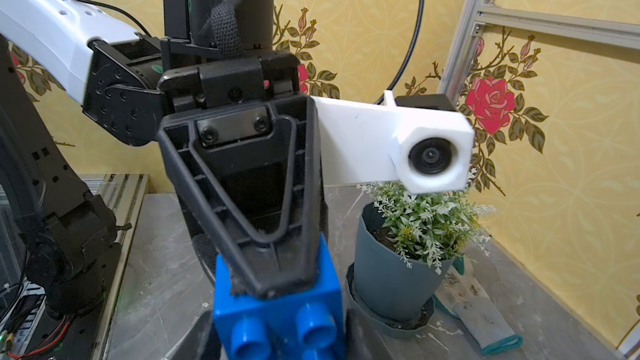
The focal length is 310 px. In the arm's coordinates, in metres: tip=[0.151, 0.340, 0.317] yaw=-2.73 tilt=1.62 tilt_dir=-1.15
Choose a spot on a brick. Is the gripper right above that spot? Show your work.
Brick: pixel (279, 330)
Spot straight below the gripper: (278, 325)
Offset right in the picture ≈ -0.001 m
Offset up in the picture ≈ -0.010 m
Picture right, in the arm's axes = (cos(yaw), sin(yaw)) = (cos(-2.73), sin(-2.73)) = (-0.916, -0.400)
Picture up, in the arm's axes = (-sin(yaw), cos(yaw)) = (0.400, -0.916)
Move = offset right × picture right + offset up × picture up = -0.001 × (-0.916, -0.400) + (-0.010) × (0.400, -0.916) = (-0.003, 0.010) m
New position = tip + move = (0.151, 0.340) + (-0.003, 0.010) = (0.148, 0.350) m
Length of the move = √((-0.003)² + 0.010²) = 0.010 m
Lined up (within 0.02 m)? 0.010 < 0.02, so yes
